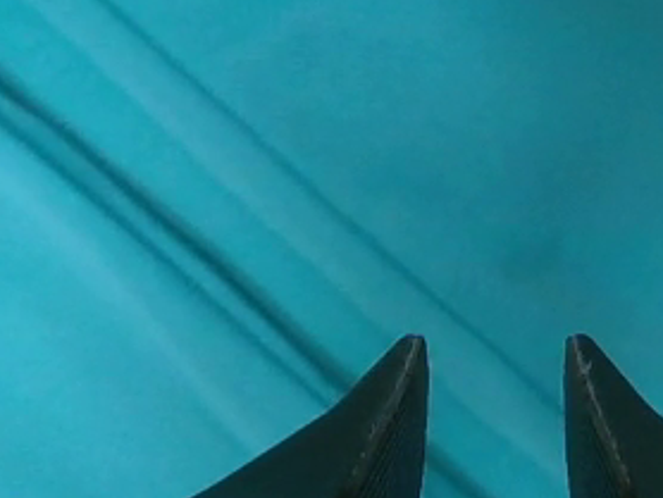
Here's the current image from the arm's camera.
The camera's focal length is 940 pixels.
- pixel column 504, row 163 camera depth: 18.2 centimetres
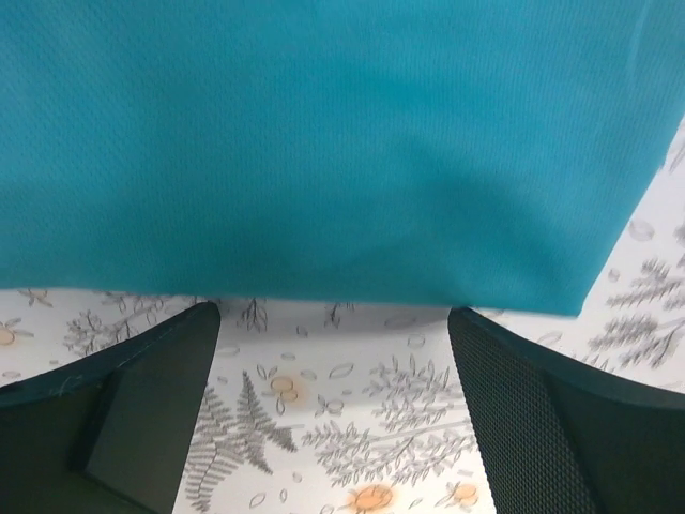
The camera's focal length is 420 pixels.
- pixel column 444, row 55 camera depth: 11.1 centimetres
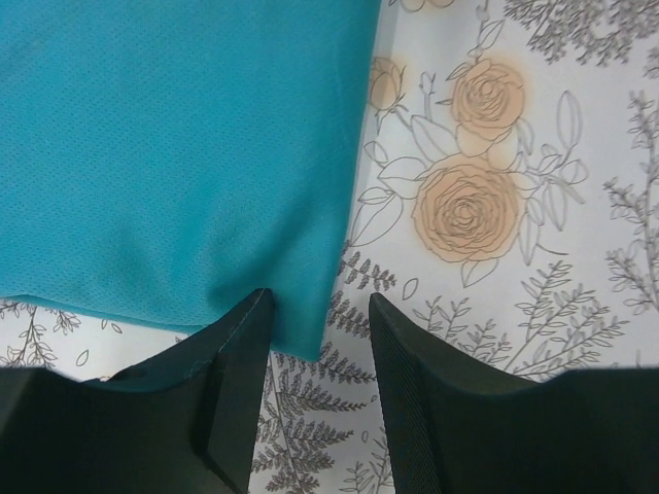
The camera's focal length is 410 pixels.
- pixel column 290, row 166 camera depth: 14.2 centimetres
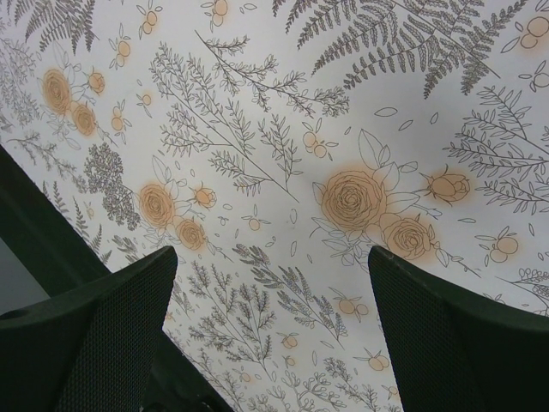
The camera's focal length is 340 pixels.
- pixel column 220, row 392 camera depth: 32.4 centimetres
